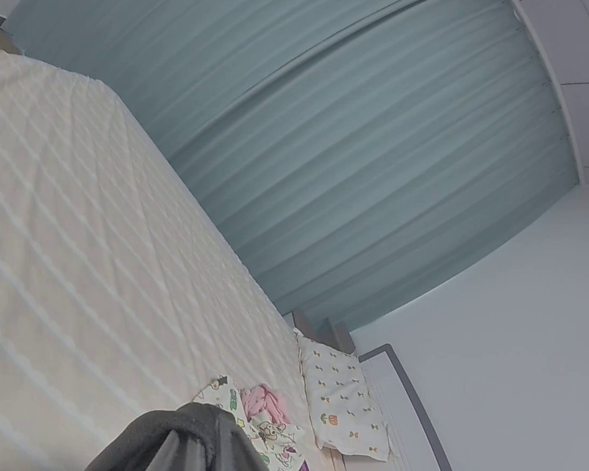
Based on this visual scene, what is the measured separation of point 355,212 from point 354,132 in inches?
17.84

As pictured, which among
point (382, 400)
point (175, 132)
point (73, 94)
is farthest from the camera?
point (175, 132)

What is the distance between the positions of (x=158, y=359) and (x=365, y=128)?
156.4 centimetres

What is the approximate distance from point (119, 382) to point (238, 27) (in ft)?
5.672

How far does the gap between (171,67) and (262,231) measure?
1088mm

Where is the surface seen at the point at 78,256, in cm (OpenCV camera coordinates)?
(-37.7, 2.5, 39.3)

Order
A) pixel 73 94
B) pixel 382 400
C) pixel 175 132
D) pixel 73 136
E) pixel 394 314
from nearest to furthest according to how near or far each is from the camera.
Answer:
pixel 73 136 < pixel 73 94 < pixel 382 400 < pixel 175 132 < pixel 394 314

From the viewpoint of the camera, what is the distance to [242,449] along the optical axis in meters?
0.064

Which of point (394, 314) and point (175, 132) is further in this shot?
point (394, 314)

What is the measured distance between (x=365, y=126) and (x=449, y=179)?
0.629 metres

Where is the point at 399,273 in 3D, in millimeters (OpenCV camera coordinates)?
(701, 231, 1872)

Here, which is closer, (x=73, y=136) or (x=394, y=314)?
(x=73, y=136)

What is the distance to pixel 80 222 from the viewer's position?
44.1cm

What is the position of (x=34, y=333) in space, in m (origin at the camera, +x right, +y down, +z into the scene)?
(-0.329, 0.119, 0.238)

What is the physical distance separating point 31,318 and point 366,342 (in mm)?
1826

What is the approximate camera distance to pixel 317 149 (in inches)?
62.47

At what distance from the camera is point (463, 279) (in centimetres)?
182.1

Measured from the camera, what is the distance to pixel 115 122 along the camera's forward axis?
35.26 inches

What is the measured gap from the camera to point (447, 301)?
5.656ft

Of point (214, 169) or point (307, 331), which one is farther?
point (307, 331)

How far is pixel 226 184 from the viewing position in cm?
157.4

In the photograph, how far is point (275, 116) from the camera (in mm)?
1514

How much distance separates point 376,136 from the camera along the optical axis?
160.9 cm
